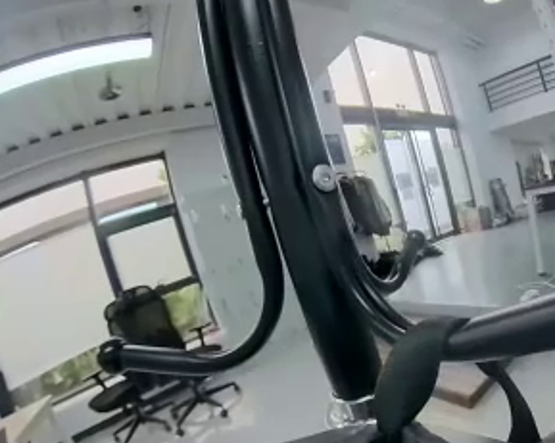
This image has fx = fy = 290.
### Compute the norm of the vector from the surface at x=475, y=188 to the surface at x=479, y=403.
approximately 204.4 in

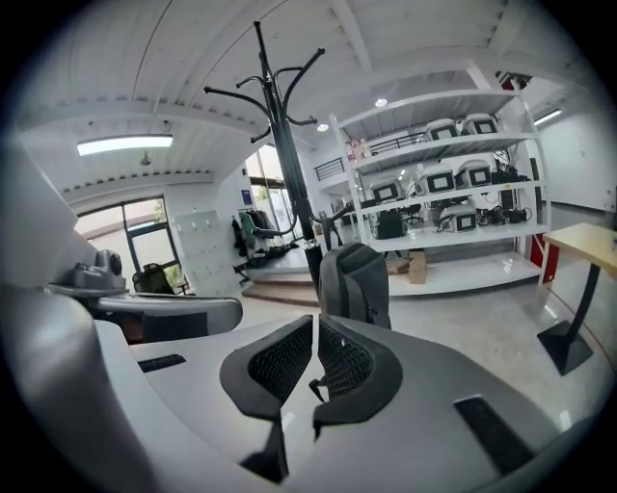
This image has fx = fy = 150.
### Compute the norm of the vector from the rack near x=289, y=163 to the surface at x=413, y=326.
approximately 56.9 in

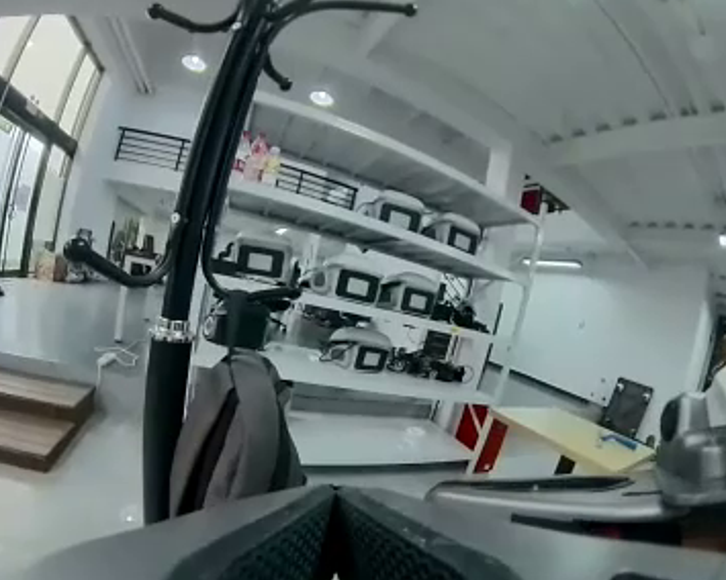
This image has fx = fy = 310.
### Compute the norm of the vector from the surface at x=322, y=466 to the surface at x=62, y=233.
approximately 243.7 in

